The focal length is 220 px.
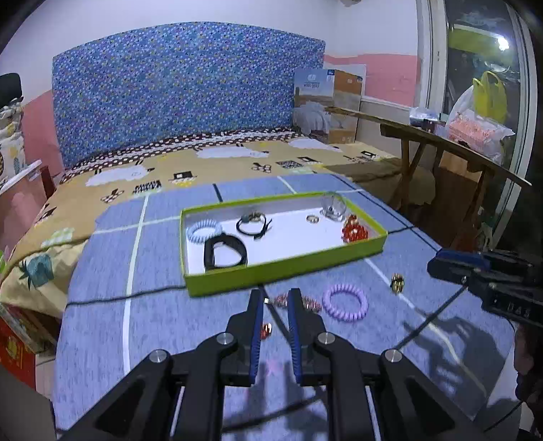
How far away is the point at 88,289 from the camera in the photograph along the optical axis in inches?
7.96

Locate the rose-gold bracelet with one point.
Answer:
[308,303]

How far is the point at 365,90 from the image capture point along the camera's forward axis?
1.316 metres

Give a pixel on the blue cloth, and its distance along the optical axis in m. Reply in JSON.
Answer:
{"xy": [162, 325], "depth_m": 0.184}

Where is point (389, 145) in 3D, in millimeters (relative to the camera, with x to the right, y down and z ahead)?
(783, -519, 1262)

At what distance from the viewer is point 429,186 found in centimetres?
98.7

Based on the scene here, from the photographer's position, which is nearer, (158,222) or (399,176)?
(158,222)

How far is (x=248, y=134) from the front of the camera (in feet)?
4.510

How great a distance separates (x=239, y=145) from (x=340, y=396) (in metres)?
1.266

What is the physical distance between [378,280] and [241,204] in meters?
0.237

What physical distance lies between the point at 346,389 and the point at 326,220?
1.107ft

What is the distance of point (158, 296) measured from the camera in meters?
0.214

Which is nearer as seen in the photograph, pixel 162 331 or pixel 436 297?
pixel 162 331

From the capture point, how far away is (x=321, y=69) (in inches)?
45.37

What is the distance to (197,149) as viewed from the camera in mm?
1093

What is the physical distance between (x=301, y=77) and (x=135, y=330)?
1655 millimetres

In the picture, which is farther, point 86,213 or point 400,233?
point 86,213

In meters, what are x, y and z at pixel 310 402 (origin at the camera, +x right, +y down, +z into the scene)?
(0.030, 0.142, 0.127)

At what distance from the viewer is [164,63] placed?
978 mm
